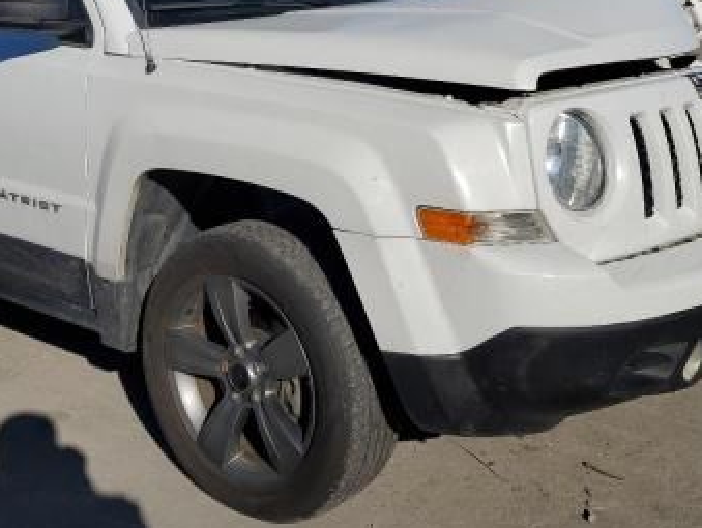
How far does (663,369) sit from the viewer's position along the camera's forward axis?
9.62ft

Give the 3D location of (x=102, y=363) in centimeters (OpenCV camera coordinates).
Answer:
(-101, 41, 456)

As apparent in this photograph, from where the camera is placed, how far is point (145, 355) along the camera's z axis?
3.51 m

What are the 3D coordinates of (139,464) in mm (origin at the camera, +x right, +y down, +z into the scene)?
(-693, 656, 3697)

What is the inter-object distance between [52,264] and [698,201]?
2042 millimetres

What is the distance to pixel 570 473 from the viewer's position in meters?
3.71

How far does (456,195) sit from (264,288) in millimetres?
685

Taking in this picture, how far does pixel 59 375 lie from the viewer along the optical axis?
14.5 ft

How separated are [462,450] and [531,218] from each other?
4.27 feet

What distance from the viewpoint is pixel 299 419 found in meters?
3.24

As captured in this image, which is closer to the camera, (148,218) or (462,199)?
(462,199)

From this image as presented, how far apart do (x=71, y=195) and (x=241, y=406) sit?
90cm

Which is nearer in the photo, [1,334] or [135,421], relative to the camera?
[135,421]

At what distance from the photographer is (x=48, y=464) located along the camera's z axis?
372cm

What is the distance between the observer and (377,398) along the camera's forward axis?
10.1ft

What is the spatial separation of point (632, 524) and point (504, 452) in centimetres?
56

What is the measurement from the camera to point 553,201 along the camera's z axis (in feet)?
9.20

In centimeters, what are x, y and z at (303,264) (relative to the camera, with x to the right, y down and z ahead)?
(-13, 0, 304)

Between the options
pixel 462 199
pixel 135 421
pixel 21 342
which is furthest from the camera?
pixel 21 342

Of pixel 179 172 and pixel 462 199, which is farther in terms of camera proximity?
pixel 179 172

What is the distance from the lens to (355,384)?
299cm

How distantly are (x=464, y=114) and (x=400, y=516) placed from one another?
1.29 meters

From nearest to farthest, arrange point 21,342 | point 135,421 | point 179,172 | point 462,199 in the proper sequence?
point 462,199 → point 179,172 → point 135,421 → point 21,342
